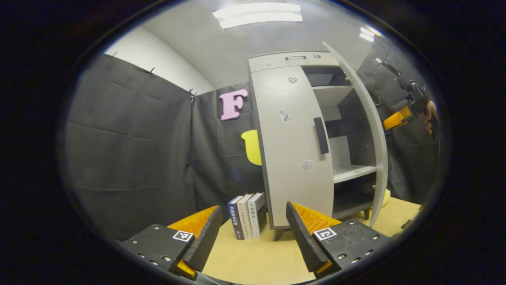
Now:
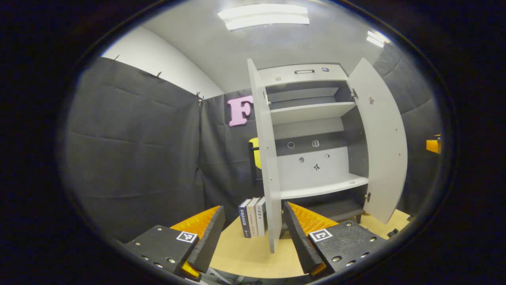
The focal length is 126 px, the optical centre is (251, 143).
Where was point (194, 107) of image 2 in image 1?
[186, 103]
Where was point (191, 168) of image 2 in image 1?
[181, 164]
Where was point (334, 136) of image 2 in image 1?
[331, 125]
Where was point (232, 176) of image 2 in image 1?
[224, 173]
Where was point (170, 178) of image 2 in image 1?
[159, 173]
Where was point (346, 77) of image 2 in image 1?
[339, 63]
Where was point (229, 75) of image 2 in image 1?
[223, 74]
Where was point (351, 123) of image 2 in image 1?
[348, 111]
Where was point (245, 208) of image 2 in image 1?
[235, 205]
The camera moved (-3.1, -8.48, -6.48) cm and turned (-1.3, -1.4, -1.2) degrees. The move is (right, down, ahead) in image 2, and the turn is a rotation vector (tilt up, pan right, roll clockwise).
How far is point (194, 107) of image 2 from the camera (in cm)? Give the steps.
Match in image 1: (186, 103)
Lens distortion: too large to triangulate
Depth ~ 122.6 cm
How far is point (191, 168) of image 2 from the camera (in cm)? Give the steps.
Match in image 1: (181, 164)
Lens distortion: too large to triangulate
Depth ~ 101.4 cm
